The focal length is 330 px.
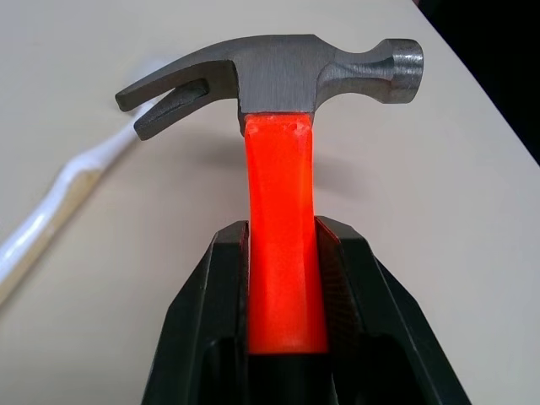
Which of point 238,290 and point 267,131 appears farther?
point 267,131

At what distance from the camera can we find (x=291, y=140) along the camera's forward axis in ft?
0.306

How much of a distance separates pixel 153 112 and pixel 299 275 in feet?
0.240

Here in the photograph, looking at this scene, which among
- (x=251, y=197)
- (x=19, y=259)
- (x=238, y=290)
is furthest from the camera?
(x=19, y=259)

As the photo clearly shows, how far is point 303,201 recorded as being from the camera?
88 mm

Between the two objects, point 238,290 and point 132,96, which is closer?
point 238,290

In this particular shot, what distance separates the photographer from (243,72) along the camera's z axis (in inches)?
3.95

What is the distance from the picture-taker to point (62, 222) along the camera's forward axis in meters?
0.135

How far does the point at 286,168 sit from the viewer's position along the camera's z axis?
0.090m

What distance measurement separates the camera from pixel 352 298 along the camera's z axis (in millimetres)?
62

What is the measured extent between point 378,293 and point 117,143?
0.430ft

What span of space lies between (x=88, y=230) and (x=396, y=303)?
0.118 metres

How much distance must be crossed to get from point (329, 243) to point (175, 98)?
70mm

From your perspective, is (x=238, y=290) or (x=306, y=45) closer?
(x=238, y=290)

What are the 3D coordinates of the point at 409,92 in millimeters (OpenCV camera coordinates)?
(47, -35, 106)

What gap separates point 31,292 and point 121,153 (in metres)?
0.065

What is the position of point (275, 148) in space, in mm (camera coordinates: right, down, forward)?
(3, -15, 92)

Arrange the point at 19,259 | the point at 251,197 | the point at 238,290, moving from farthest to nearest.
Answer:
the point at 19,259, the point at 251,197, the point at 238,290

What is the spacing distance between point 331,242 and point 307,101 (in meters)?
0.044

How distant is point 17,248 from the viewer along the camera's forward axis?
12.5 cm

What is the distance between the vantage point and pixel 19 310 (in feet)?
0.380

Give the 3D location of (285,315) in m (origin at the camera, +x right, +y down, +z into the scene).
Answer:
(0.005, 0.026, 0.076)

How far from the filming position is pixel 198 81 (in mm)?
110
